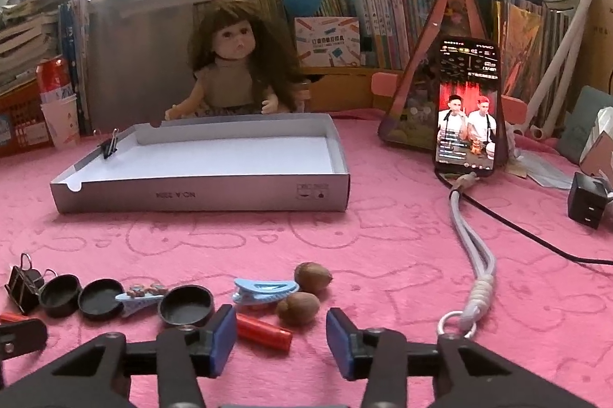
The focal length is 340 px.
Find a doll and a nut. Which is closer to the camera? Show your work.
Doll: pixel (243, 64), depth ~ 49.0 cm
Nut: pixel (312, 277), depth ~ 20.3 cm
Depths: 20.3 < 49.0
Closer: nut
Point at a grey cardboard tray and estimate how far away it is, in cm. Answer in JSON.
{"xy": [248, 161], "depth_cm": 40.0}
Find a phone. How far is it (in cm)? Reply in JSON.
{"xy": [468, 128], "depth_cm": 34.3}
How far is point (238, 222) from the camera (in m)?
0.28
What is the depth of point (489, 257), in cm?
21.5
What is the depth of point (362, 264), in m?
0.23
